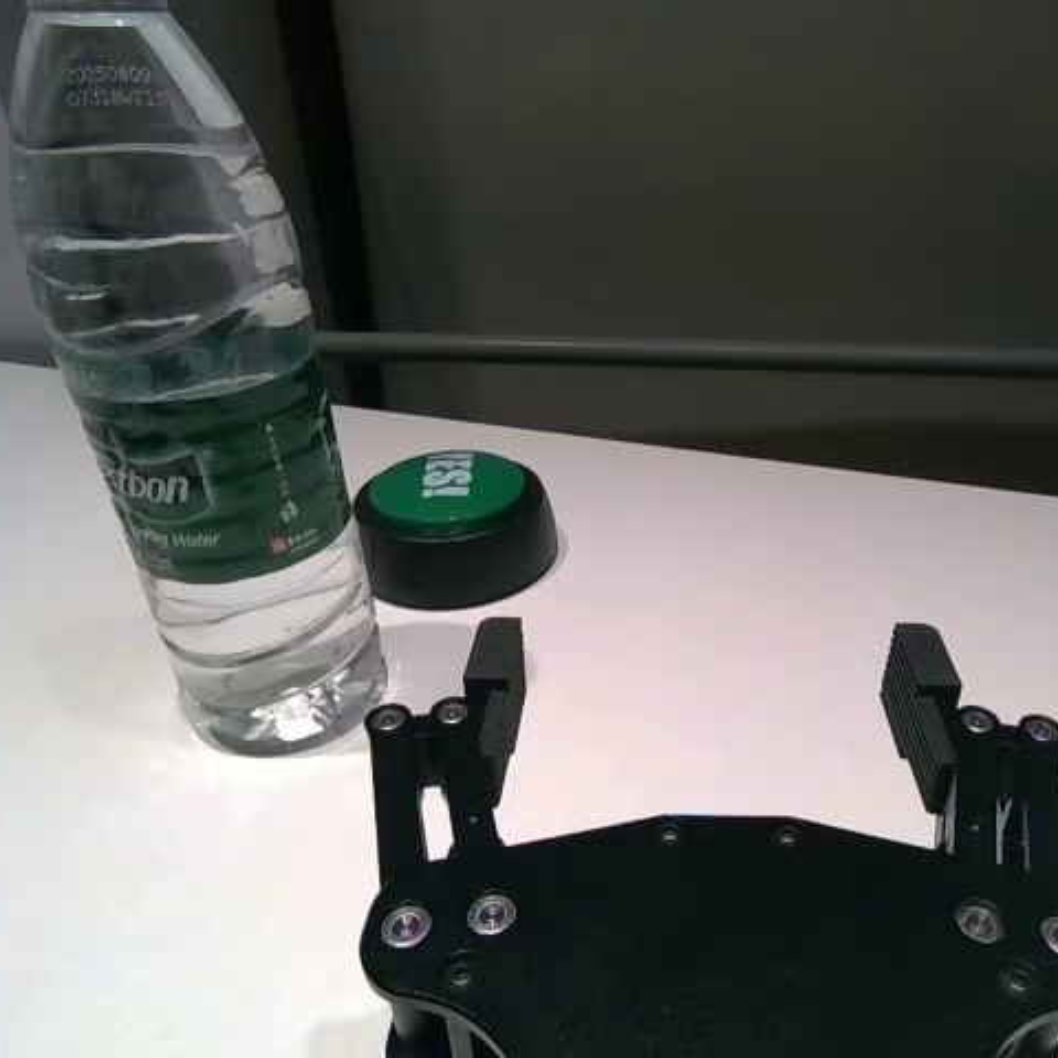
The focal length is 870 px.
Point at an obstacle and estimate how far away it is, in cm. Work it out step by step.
Location: (206, 397)
Opposite edges: (72, 398), (315, 344)
Size in the image = sqrt((315 - 72)^2 + (398 - 344)^2) = 249 px
True size: about 5.7 cm
Depth = focal length * true size / size in the image = 870 * 5.7 / 249 = 19.9 cm
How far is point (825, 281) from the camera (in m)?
0.84
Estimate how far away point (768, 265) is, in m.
0.84
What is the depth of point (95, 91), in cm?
18.1
